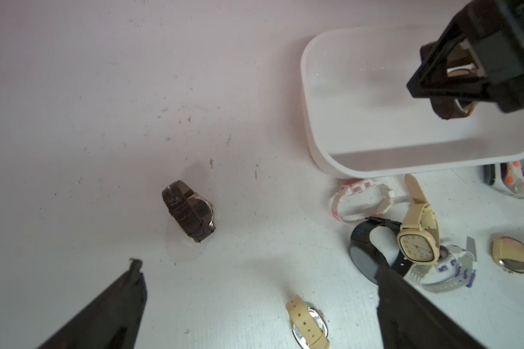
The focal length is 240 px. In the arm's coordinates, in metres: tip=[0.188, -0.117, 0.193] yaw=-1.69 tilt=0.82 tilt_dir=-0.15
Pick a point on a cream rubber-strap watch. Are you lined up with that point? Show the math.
Cream rubber-strap watch: at (419, 235)
Where the gripper would land if it went straight down: (250, 256)
Error right in the image ≈ 0.164 m
Error up in the image ≈ 0.019 m
Image right, in the arm's axes = (cos(yaw), sin(yaw)) = (cos(-1.69), sin(-1.69)) = (-0.119, -0.993)
Image up, in the arm's axes = (-sin(yaw), cos(yaw)) = (0.993, -0.119)
Move = error right * image right + error up * image up = 0.164 * (-0.119, -0.993) + 0.019 * (0.993, -0.119) = (-0.001, -0.165) m
Goal = tip + move = (0.188, -0.117) + (-0.001, -0.165) = (0.187, -0.282) m
Length of the move = sqrt((-0.001)^2 + (-0.165)^2) = 0.165 m
Lined up (within 0.02 m)? 0.165 >= 0.02, so no
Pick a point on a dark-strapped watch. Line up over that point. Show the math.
Dark-strapped watch: at (368, 258)
Where the gripper would land if it went straight down: (250, 256)
Error right in the image ≈ 0.111 m
Error up in the image ≈ 0.000 m
Image right, in the arm's axes = (cos(yaw), sin(yaw)) = (cos(-1.69), sin(-1.69)) = (-0.119, -0.993)
Image up, in the arm's axes = (-sin(yaw), cos(yaw)) = (0.993, -0.119)
Move = error right * image right + error up * image up = 0.111 * (-0.119, -0.993) + 0.000 * (0.993, -0.119) = (-0.013, -0.110) m
Goal = tip + move = (0.188, -0.117) + (-0.013, -0.110) = (0.175, -0.227) m
Length of the move = sqrt((-0.013)^2 + (-0.110)^2) = 0.111 m
Lined up to begin with (within 0.02 m)? 0.111 >= 0.02, so no
